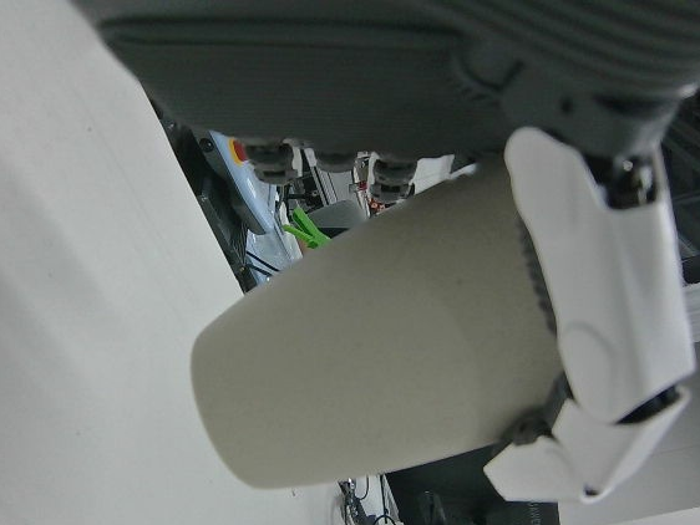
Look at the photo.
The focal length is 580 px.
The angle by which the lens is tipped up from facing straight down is 83°.
